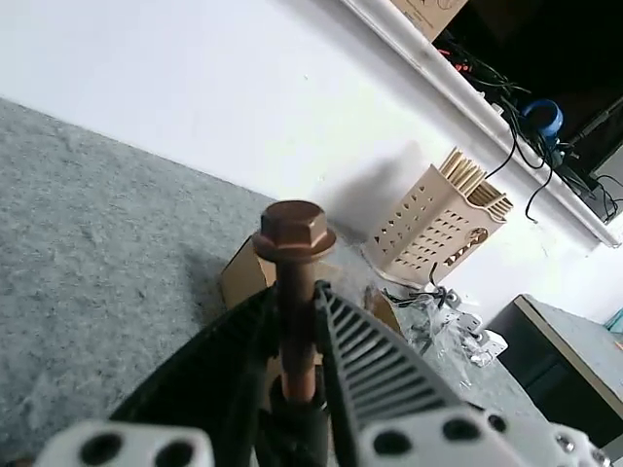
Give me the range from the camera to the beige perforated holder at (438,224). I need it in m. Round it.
0.56 metres

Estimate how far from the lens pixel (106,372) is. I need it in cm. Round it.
24 centimetres

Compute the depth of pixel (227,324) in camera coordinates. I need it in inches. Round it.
4 inches

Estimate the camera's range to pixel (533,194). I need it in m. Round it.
0.78 metres

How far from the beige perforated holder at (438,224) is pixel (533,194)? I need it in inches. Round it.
13 inches

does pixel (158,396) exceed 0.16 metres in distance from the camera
no

